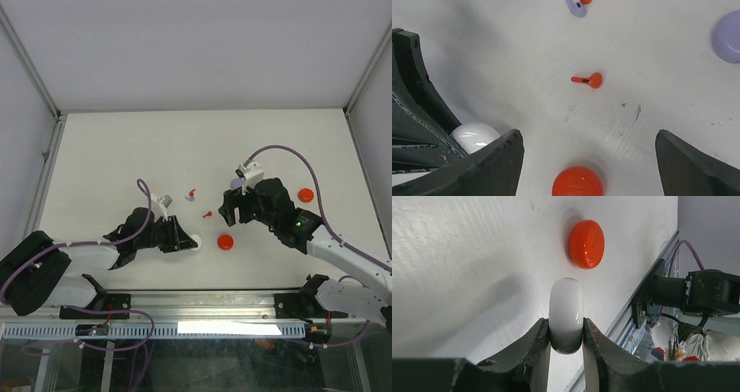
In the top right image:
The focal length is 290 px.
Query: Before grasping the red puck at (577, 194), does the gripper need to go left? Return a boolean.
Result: true
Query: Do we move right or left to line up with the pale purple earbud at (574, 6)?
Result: My answer: left.
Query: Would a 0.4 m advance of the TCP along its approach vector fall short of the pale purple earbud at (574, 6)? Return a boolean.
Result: false
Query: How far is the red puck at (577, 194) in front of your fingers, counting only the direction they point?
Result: 2.0 cm forward.
